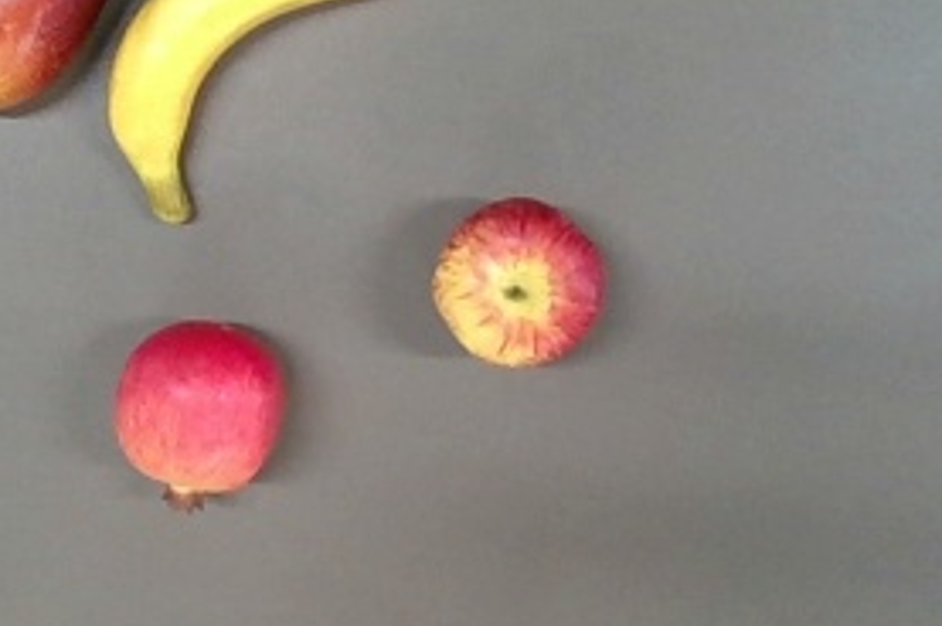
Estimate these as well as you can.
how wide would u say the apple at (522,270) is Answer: 0.072 m
